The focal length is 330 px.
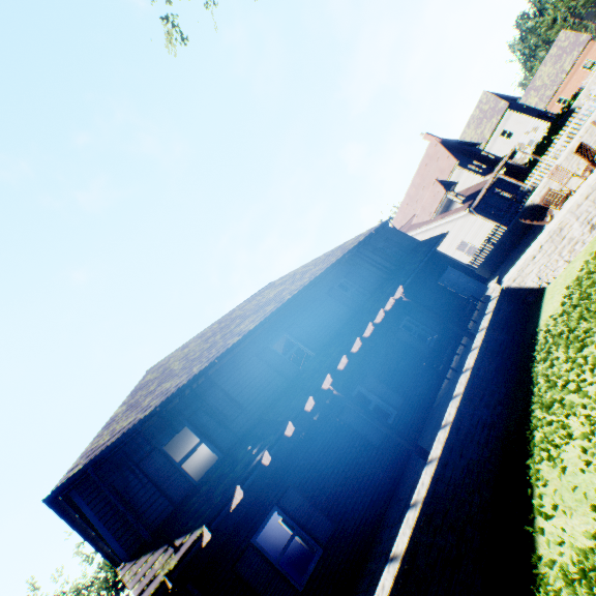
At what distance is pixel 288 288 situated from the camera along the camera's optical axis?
17104 mm

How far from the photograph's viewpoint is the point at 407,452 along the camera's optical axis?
425 inches

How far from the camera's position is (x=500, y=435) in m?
6.02

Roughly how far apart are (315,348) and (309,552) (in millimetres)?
8243

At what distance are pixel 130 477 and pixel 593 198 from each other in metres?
13.1

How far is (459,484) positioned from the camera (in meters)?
5.21

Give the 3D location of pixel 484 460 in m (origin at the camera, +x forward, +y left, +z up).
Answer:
(5.59, -3.11, -2.72)

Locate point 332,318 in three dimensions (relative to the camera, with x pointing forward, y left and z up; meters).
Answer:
(14.51, -1.50, -0.90)

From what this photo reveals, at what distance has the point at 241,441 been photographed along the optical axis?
32.0ft

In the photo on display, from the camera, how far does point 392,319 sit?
50.1 ft

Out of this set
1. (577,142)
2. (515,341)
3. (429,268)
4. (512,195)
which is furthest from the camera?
(512,195)

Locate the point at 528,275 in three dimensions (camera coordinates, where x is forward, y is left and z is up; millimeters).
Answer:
(9032, -6155, 583)

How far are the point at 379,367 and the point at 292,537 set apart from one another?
6.61 m

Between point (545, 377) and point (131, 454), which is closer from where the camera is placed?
point (545, 377)

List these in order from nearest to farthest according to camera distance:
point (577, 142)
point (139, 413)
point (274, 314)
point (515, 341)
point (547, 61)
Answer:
point (515, 341), point (139, 413), point (274, 314), point (577, 142), point (547, 61)

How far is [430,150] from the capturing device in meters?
38.1

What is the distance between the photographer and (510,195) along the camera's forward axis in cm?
3073

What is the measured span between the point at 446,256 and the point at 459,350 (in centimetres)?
806

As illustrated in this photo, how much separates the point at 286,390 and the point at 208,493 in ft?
13.0

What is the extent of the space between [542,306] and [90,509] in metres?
12.1

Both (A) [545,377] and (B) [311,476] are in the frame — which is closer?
(A) [545,377]

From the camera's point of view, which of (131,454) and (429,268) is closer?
(131,454)

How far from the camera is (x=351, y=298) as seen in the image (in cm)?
1566
